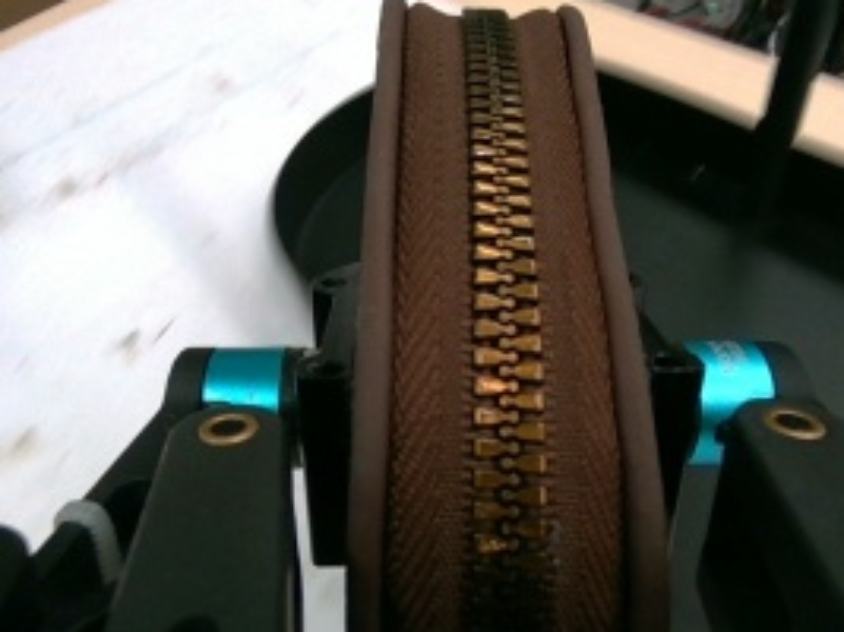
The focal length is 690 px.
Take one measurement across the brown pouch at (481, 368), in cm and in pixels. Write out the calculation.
Real size ≈ 3.3 cm
Edge pixels: (358, 368), (643, 368)
Size in the image = 643 − 358 = 285 px
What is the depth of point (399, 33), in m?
0.10
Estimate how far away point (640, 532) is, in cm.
7.2
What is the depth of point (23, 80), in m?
0.42
